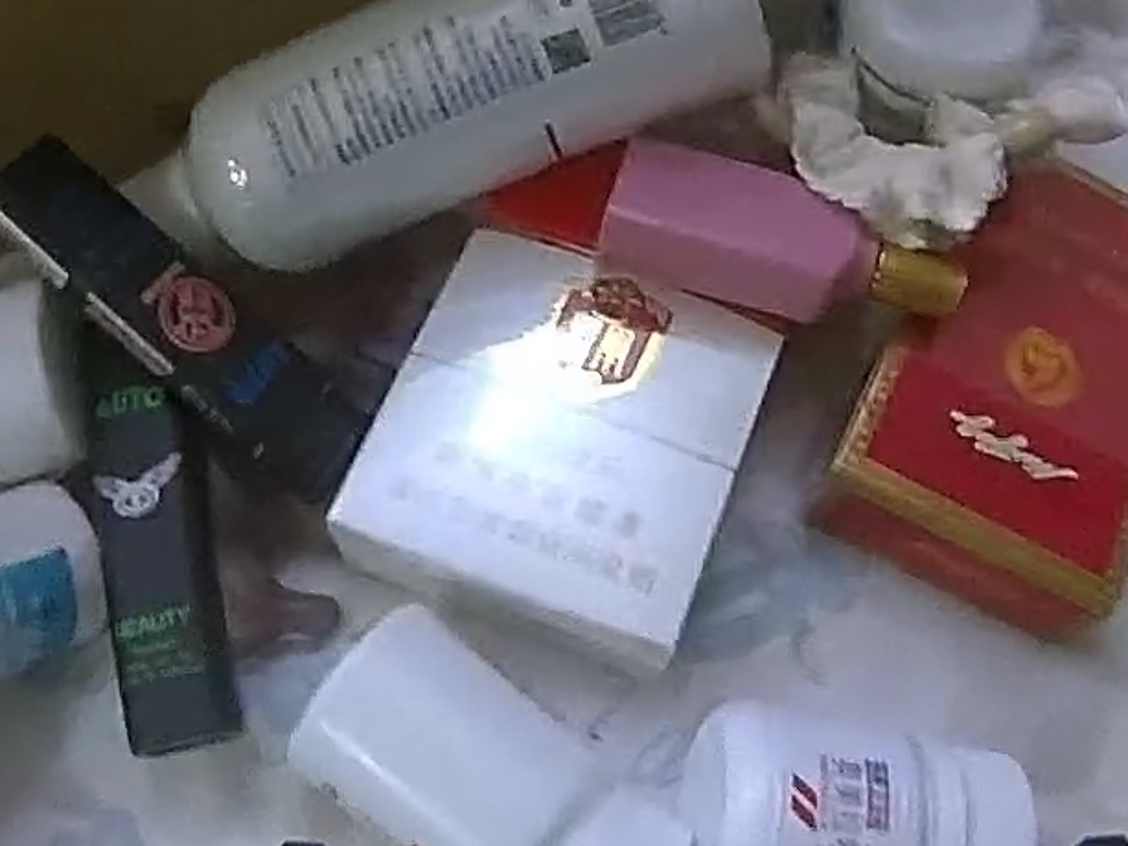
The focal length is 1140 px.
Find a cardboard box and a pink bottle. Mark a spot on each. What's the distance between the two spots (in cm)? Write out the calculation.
Cardboard box: pixel (1000, 447), depth ≈ 18.7 cm
Pink bottle: pixel (735, 232), depth ≈ 17.7 cm
Difference across the image ≈ 5.6 cm
Depth difference = 18.7 − 17.7 = 1.0 cm
Total distance = √(difference across the image² + depth difference²) = √(5.6² + 1.0²) = 5.7 cm
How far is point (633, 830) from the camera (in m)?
0.157
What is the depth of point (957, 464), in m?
0.184
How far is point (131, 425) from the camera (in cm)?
16.2
